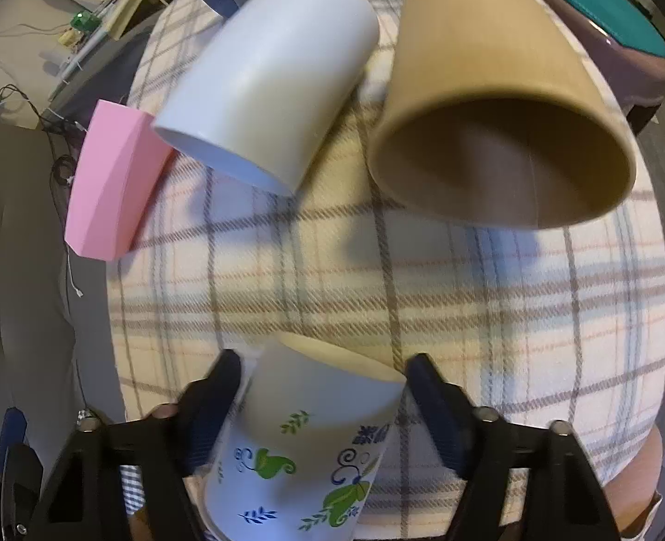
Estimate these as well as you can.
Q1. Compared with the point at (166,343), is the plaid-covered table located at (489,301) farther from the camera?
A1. No.

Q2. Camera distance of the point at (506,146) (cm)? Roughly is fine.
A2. About 10 cm.

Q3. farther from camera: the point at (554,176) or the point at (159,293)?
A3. The point at (159,293).

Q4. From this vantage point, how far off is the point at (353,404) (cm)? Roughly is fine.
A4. About 8 cm.

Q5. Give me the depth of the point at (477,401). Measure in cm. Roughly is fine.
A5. About 11 cm.

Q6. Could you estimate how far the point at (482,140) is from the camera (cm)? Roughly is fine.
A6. About 11 cm.

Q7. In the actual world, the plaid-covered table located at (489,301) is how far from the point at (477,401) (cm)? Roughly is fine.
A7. About 5 cm.

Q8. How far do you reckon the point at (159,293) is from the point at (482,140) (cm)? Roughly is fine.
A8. About 20 cm.

